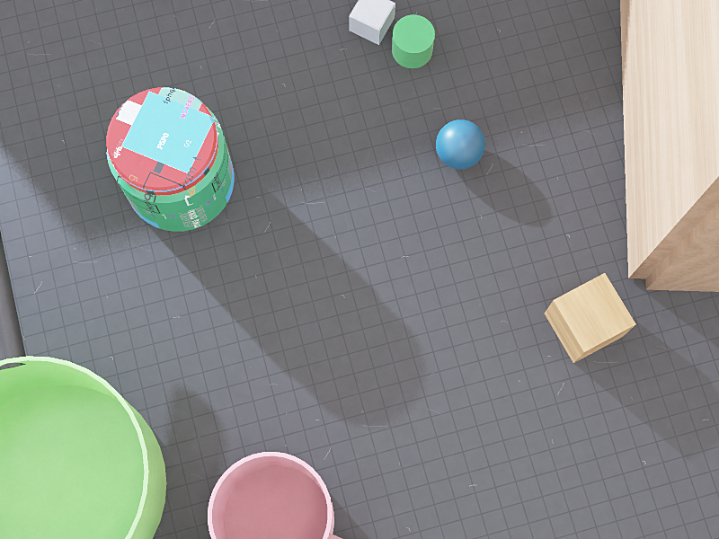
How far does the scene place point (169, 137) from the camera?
0.869m

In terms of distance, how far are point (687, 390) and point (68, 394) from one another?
0.482m

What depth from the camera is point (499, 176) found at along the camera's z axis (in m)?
0.966

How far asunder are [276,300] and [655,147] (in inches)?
12.40

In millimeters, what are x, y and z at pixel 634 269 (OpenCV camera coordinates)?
(215, 0, 919)

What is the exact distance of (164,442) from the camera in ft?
2.985

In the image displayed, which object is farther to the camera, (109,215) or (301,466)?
(109,215)

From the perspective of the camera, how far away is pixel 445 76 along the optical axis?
0.989m

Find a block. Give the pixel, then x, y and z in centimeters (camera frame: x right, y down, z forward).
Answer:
(589,317), at (17.3, 3.6, 88.9)

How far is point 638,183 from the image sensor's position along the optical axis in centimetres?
91.5

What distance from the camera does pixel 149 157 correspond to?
0.865m

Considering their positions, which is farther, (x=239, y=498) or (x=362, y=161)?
(x=362, y=161)

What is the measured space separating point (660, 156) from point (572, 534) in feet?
0.956

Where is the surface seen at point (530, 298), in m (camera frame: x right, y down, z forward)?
(0.137, 0.023, 0.940)

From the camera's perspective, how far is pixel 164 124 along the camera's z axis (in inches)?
34.34

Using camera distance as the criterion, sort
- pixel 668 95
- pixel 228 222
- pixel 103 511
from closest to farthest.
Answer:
1. pixel 668 95
2. pixel 103 511
3. pixel 228 222

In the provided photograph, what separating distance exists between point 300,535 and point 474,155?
326mm

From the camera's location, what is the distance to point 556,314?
90.4 cm

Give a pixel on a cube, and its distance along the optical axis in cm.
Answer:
[372,19], 97.2 cm
